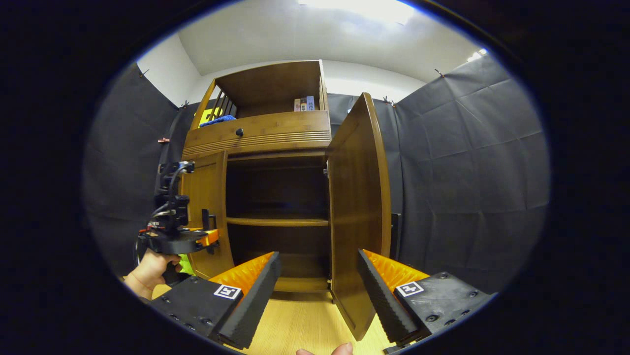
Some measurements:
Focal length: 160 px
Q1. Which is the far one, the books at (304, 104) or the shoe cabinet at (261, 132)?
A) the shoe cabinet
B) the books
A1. B

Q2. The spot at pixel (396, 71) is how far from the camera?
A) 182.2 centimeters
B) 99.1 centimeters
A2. A

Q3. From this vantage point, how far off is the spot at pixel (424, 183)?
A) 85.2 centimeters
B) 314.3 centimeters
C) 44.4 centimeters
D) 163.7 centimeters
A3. A

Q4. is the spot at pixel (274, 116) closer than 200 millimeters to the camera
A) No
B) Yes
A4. A

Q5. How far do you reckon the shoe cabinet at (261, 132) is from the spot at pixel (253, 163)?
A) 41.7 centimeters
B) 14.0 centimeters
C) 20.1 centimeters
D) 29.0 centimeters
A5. B

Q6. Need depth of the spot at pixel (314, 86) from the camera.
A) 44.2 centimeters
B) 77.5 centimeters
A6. B

